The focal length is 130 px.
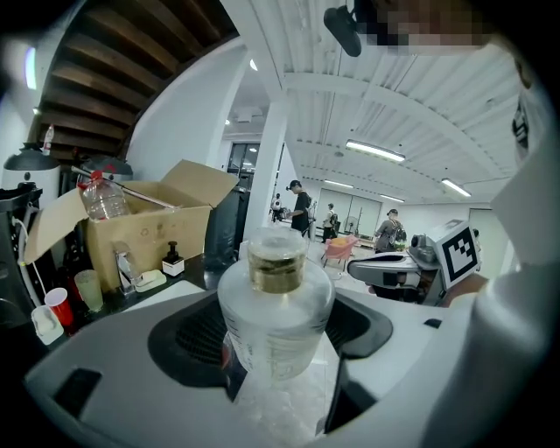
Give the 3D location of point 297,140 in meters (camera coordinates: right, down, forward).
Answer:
(0.460, -2.139, 3.082)

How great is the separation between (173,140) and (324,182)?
5.374m

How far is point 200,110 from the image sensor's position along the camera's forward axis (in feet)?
2.631

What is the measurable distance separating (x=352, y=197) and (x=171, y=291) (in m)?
6.034

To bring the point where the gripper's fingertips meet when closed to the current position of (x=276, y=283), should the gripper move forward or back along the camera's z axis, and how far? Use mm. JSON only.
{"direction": "back", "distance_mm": 38}

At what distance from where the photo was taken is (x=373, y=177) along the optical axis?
4133mm

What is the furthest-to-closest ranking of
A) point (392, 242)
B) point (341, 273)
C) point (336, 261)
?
point (336, 261), point (341, 273), point (392, 242)

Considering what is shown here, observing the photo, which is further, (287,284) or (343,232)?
(343,232)

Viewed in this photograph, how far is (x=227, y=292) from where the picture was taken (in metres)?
0.084

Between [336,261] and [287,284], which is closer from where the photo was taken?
[287,284]

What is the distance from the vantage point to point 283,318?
6.9cm

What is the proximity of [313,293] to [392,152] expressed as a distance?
9.364ft

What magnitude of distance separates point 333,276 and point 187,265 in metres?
2.878

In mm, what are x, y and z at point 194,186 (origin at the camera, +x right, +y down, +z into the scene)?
(-530, -228, 734)

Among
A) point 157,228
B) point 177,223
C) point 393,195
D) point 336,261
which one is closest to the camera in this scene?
point 157,228

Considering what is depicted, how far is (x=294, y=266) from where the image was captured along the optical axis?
0.073m

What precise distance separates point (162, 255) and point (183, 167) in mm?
700

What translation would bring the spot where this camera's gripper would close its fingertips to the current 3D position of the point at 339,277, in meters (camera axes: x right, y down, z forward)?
(1.298, 1.146, 2.521)

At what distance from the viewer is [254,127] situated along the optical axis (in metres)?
5.291

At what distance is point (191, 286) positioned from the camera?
0.435 meters

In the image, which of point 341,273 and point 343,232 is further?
point 343,232

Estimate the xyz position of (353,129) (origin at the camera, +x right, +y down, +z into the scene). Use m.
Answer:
(1.426, -1.784, 2.025)

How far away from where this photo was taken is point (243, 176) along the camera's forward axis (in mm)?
6186

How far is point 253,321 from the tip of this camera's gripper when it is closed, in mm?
48

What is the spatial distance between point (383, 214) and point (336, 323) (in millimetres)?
6514

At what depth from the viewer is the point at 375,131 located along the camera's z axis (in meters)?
1.804

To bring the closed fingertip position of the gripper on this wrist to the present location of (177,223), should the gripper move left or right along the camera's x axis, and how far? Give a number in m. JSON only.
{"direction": "left", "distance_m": 0.436}
